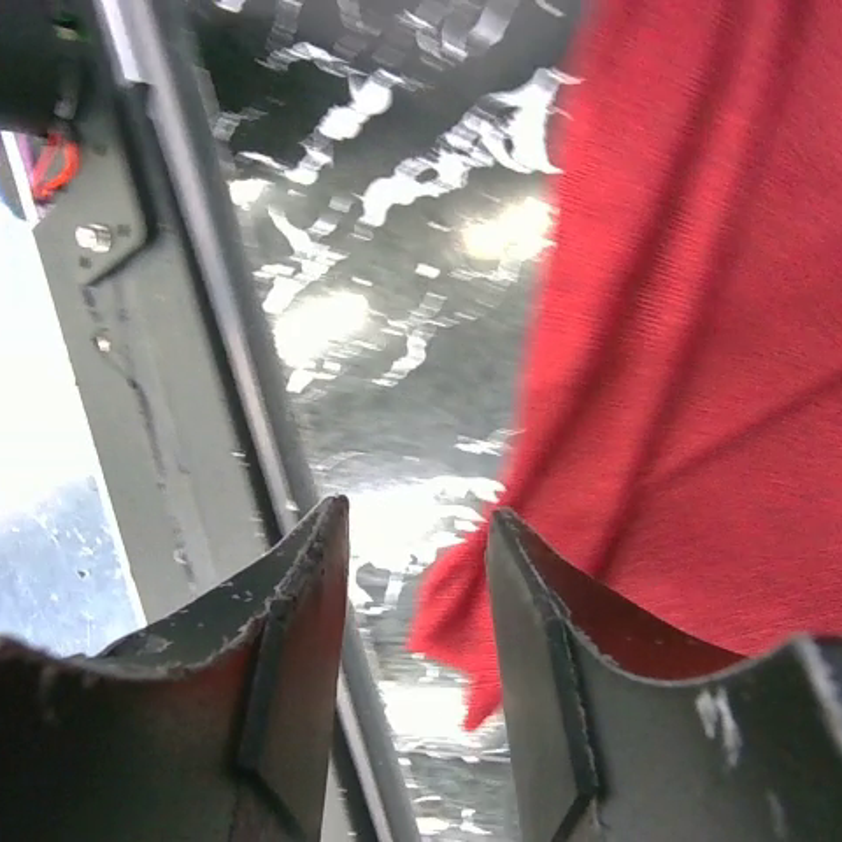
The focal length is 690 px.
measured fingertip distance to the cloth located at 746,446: 8.9 cm
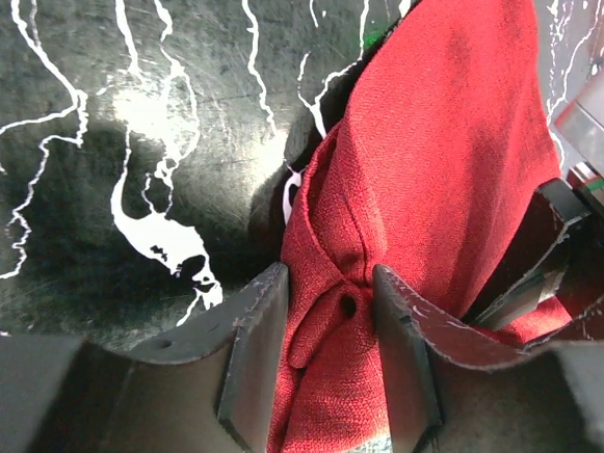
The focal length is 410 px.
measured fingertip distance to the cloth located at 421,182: 6.3 cm
